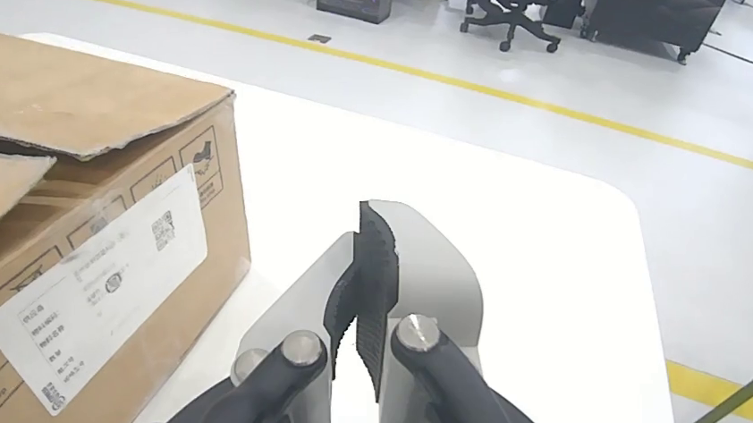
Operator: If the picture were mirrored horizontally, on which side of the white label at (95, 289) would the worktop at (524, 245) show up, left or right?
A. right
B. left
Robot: B. left
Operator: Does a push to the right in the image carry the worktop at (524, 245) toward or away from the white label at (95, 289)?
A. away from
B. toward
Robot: A. away from
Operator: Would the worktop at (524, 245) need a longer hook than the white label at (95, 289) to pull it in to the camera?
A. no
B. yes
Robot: B. yes
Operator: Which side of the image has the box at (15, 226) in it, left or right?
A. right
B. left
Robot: B. left
